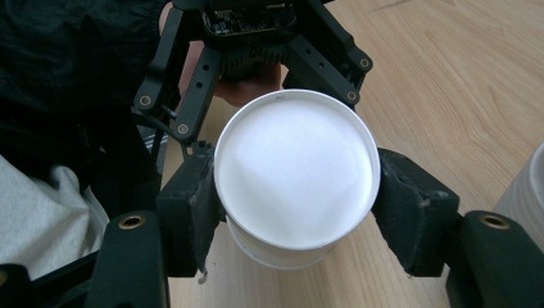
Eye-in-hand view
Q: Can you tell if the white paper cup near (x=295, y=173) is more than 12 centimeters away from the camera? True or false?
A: False.
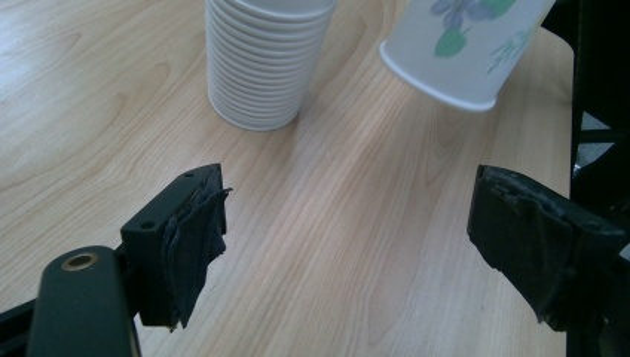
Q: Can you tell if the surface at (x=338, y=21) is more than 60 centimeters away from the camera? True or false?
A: False.
